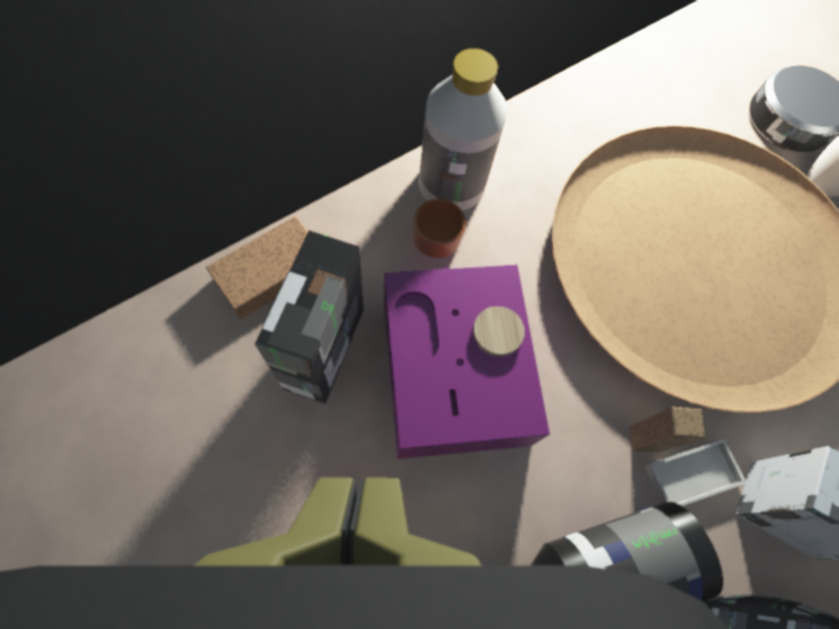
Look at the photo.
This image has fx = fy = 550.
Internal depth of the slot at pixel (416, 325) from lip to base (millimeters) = 5 millimetres
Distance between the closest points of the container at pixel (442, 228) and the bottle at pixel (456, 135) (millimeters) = 6 millimetres
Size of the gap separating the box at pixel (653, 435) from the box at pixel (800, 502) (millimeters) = 67 millimetres
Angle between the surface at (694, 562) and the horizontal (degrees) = 6°
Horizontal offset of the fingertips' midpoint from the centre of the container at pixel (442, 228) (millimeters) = 247 millimetres
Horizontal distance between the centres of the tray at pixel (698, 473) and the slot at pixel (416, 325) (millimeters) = 232 millimetres
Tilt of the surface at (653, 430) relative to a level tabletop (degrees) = 90°
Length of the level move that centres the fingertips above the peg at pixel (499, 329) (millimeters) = 160 millimetres
